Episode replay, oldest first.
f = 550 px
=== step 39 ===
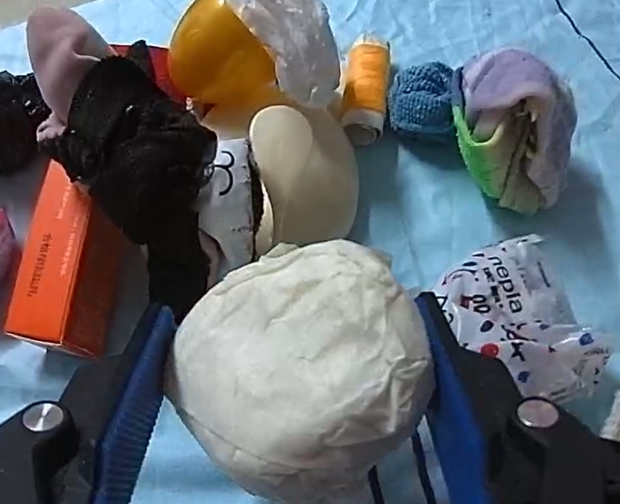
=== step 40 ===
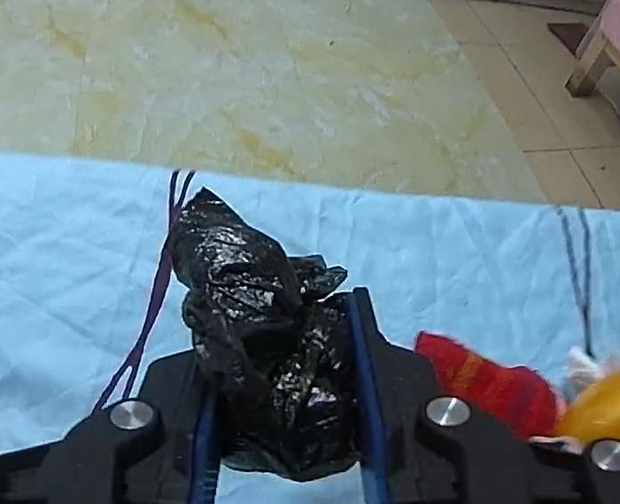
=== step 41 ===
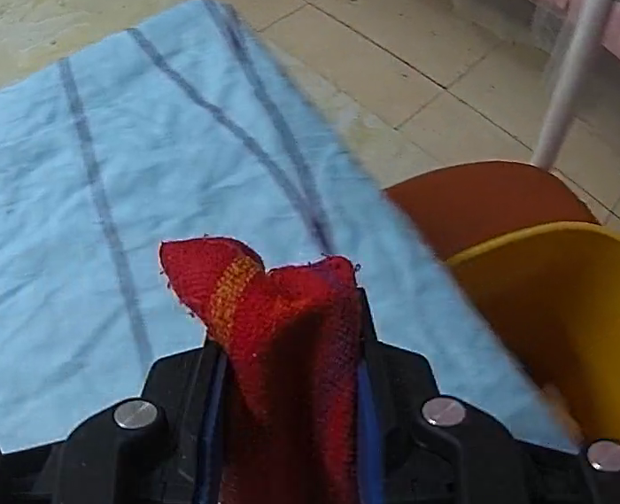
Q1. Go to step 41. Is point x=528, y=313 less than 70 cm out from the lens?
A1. yes

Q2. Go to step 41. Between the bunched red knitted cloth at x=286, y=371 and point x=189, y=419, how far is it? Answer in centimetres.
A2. 2.2

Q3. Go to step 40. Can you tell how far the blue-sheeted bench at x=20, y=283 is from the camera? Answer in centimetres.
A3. 20.4

